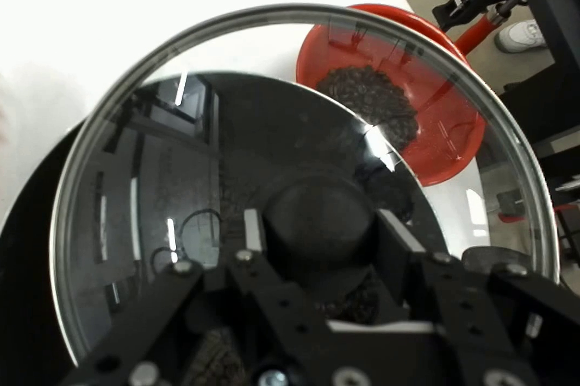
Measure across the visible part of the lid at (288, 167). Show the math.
Physical size: about 24.9 cm
Endpoints: (57, 197), (523, 138)
Size in the image = sqrt((523 - 57)^2 + (197 - 138)^2) = 470 px
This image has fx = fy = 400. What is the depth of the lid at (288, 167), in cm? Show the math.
Distance = focal length * physical size / size in the image = 400 * 24.9 / 470 = 21.2 cm
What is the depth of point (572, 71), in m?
0.352
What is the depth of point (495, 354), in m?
0.080
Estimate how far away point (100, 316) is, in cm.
20.1
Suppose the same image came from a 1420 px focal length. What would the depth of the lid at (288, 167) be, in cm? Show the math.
Distance = focal length * physical size / size in the image = 1420 * 24.9 / 470 = 75.2 cm
